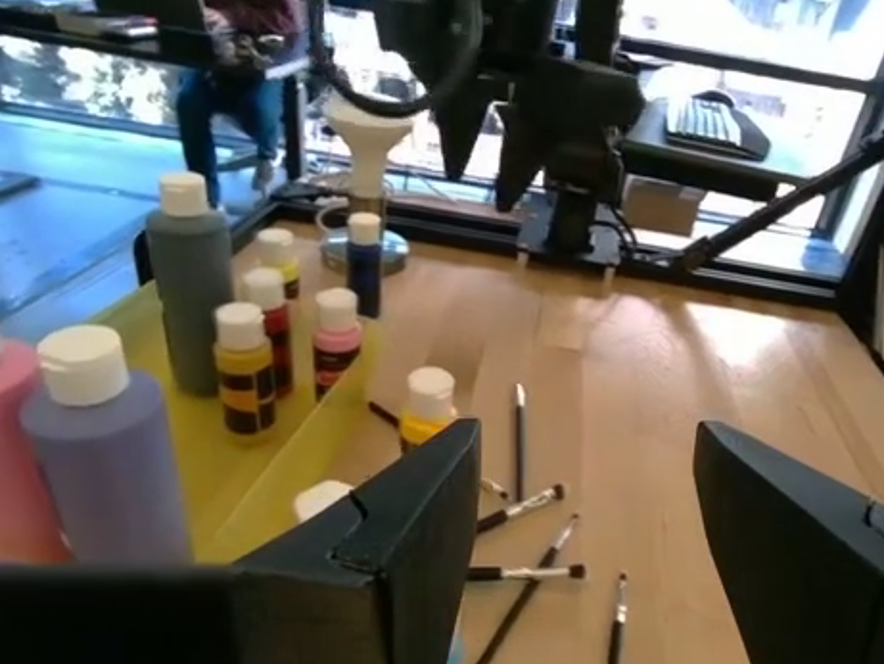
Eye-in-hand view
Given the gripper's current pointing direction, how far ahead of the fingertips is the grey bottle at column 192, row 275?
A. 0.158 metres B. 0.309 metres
B
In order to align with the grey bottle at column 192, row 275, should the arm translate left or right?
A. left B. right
A
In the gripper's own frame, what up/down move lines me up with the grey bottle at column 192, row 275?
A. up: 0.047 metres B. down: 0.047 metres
B
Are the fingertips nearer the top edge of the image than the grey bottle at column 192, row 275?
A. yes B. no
B
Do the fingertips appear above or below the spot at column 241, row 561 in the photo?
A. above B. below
A
